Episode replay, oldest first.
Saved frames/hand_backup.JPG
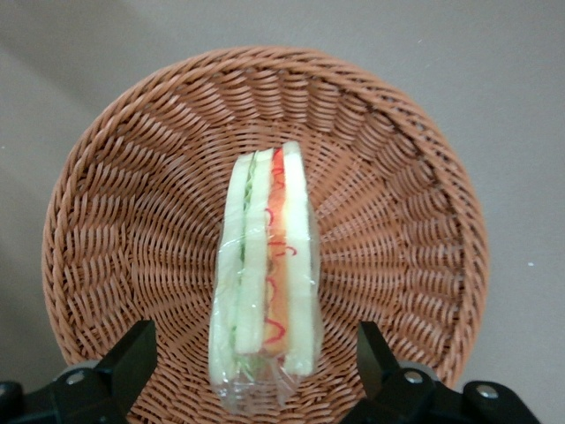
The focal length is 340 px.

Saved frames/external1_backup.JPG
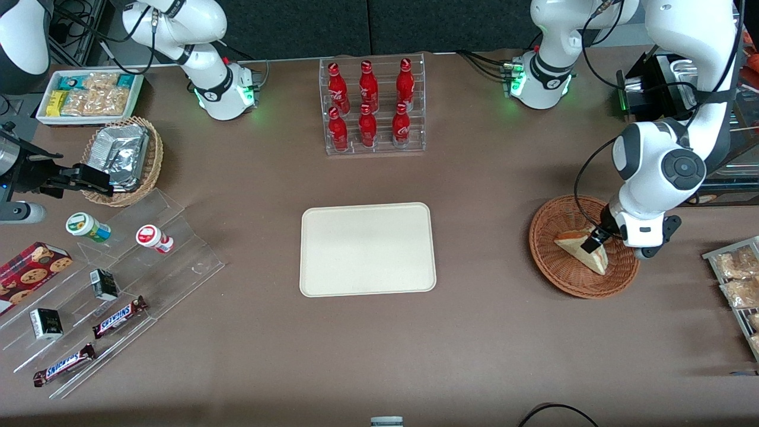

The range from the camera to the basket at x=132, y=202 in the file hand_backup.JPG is 26 centimetres.
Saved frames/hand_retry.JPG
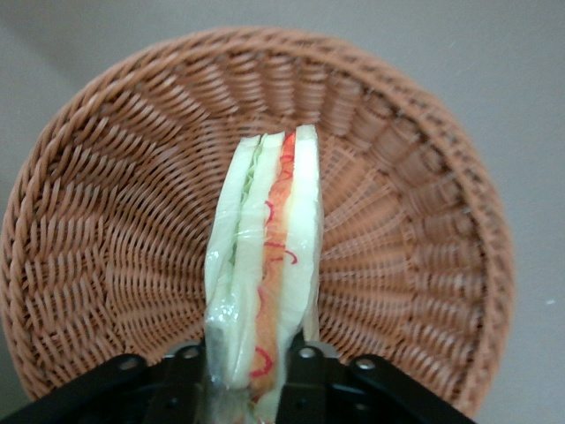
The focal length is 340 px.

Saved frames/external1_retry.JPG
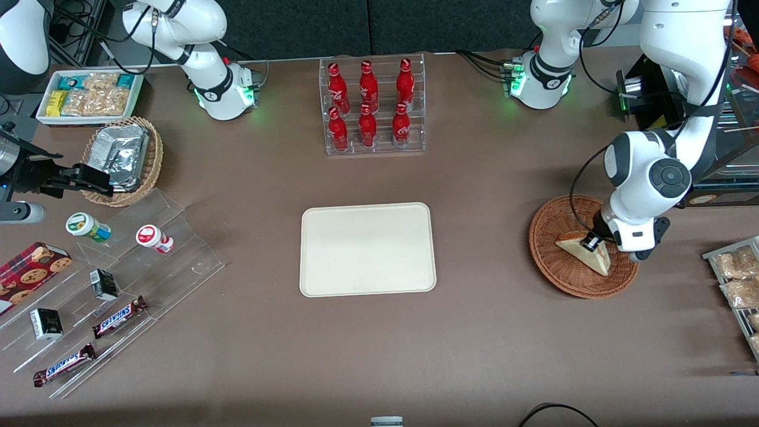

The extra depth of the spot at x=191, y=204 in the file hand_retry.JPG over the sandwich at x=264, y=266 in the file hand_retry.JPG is 9 centimetres.
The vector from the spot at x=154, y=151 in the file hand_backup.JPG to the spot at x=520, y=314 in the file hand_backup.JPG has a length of 31 centimetres.
